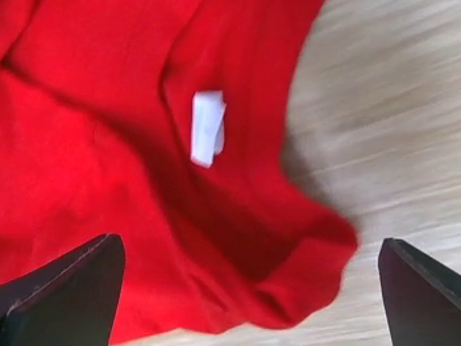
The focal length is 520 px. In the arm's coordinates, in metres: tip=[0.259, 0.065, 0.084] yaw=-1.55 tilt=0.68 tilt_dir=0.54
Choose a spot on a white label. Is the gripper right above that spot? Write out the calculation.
White label: at (208, 125)
Going straight down, the gripper lands at: (315, 181)
Offset right in the image ~ -0.041 m
Offset up in the image ~ 0.023 m
Image right, in the arm's axes = (cos(yaw), sin(yaw)) = (cos(-1.55), sin(-1.55)) = (0.021, -1.000)
Image up, in the arm's axes = (-sin(yaw), cos(yaw)) = (1.000, 0.021)
Move = offset right * image right + offset up * image up = -0.041 * (0.021, -1.000) + 0.023 * (1.000, 0.021) = (0.022, 0.041) m
New position = tip + move = (0.259, 0.065) + (0.022, 0.041) = (0.281, 0.106) m
Distance to move = sqrt(0.022**2 + 0.041**2) = 0.047 m
Lined up (within 0.02 m)? 0.047 >= 0.02, so no
